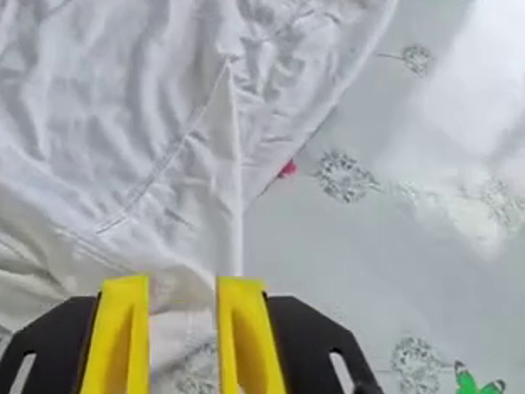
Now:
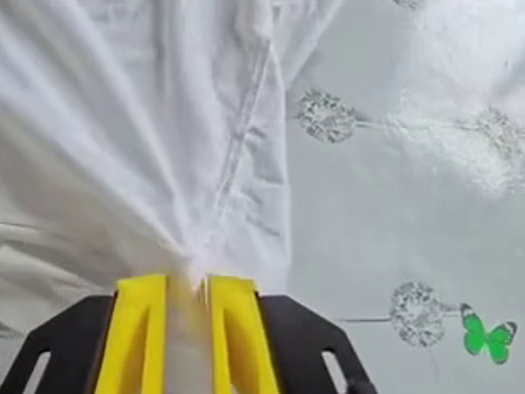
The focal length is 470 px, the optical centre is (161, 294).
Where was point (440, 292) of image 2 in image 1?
[437, 348]
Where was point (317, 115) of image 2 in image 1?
[334, 175]
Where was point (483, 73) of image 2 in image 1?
[489, 142]
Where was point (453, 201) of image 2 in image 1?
[453, 264]
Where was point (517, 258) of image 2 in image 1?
[509, 321]
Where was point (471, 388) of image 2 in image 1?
out of view
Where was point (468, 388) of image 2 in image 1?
out of view
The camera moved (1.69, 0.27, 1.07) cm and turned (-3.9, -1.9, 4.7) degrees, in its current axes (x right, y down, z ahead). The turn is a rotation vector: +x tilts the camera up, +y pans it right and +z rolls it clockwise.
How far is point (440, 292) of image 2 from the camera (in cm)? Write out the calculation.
Match in image 1: (437, 348)
Lens distortion: too large to triangulate
Depth by eye ≈ 21.9 cm
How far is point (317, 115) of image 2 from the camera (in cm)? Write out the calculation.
Match in image 1: (334, 175)
Lens distortion: too large to triangulate
Depth by eye ≈ 24.4 cm
